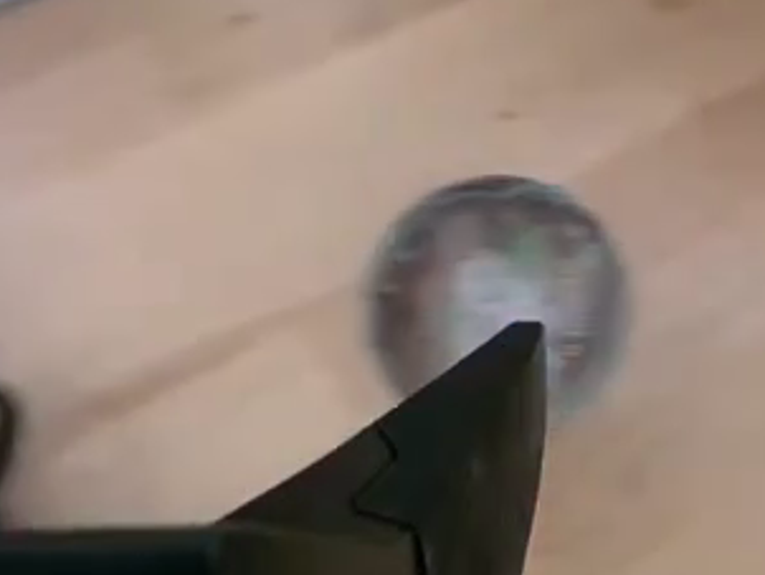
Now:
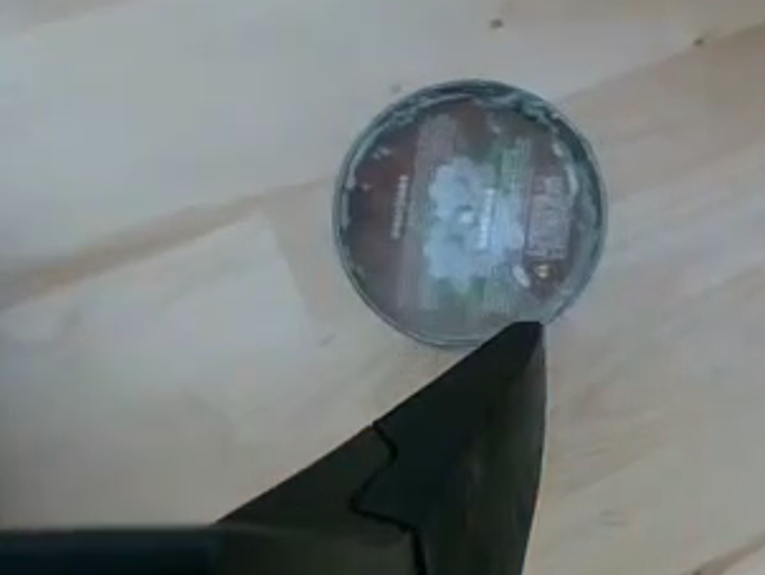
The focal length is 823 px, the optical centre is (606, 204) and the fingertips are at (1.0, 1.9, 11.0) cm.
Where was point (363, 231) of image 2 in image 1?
[396, 332]
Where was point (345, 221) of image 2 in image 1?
[377, 325]
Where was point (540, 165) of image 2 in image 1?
[560, 248]
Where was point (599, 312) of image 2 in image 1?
[631, 386]
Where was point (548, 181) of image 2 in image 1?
[568, 262]
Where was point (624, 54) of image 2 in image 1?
[628, 126]
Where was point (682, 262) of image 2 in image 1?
[708, 325]
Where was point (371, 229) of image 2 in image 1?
[403, 329]
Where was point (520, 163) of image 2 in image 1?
[540, 248]
